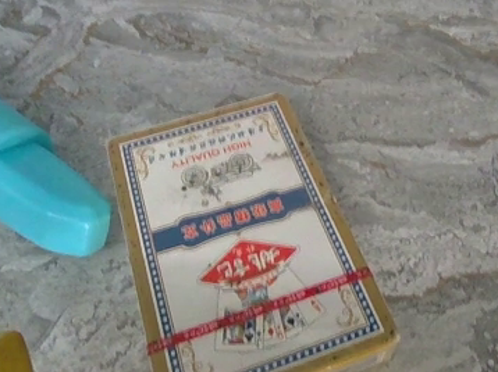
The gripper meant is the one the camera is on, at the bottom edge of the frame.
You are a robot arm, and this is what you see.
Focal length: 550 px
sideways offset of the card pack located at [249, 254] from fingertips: 1.2 centimeters to the left.
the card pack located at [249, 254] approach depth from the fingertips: 5.0 centimeters.
